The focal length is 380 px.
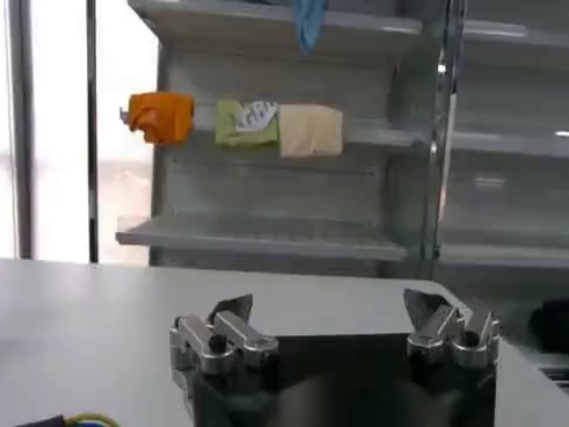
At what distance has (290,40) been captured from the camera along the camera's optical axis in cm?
128.9

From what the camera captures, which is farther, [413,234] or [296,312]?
[413,234]

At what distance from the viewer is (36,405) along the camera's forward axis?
29.2cm

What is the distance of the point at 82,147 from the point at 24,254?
570 mm

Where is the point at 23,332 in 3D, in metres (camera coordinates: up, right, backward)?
(-0.120, -0.263, -0.404)

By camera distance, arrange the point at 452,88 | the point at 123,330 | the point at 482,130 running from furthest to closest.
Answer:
the point at 482,130 → the point at 452,88 → the point at 123,330

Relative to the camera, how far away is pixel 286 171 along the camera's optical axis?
5.008ft

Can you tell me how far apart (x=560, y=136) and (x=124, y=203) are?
1.917 metres

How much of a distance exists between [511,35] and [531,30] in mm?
68

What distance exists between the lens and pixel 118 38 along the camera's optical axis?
1698 mm

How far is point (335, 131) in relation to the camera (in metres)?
1.137

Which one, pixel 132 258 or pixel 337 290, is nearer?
pixel 337 290

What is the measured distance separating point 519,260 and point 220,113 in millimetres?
1069

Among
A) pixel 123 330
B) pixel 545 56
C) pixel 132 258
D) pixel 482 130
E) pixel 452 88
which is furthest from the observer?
pixel 132 258

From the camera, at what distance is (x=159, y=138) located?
114.7cm

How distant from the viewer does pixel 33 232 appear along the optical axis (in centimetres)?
185.6

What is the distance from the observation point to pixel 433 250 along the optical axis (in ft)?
3.518

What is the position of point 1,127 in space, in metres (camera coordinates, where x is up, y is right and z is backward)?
(0.385, -1.258, -1.806)

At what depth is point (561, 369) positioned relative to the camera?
1.131 m

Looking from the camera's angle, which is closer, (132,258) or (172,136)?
(172,136)

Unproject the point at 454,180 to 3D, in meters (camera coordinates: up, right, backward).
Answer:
(0.137, 0.703, -1.500)

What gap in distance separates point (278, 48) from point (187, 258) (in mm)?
876

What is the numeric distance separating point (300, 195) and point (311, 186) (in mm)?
56
